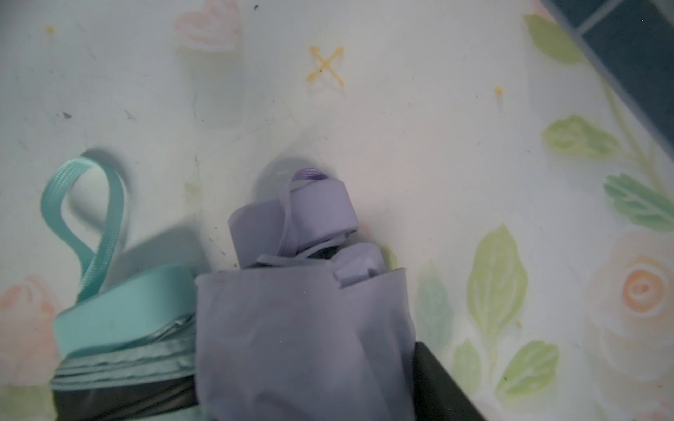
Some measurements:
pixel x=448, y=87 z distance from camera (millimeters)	130
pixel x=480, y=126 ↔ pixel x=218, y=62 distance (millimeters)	148
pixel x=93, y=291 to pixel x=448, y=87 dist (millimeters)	202
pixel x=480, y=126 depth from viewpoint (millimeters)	128
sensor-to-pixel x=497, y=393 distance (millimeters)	118
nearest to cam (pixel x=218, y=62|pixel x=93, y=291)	pixel x=93, y=291
